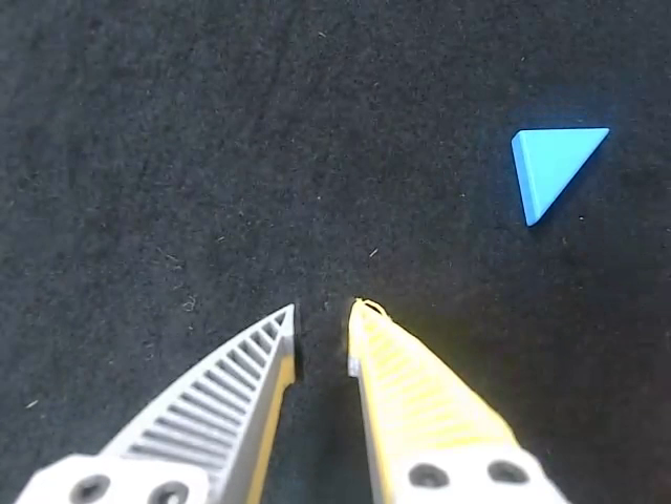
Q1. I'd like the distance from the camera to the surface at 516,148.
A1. Looks like 17.2 centimetres.

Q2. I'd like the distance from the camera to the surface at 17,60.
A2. Looks like 18.1 centimetres.

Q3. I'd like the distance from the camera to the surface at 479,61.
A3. Looks like 18.7 centimetres.

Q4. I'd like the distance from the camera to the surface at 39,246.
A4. Looks like 16.0 centimetres.

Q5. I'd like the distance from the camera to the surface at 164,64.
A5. Looks like 18.2 centimetres.

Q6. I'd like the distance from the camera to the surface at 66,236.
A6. Looks like 16.2 centimetres.

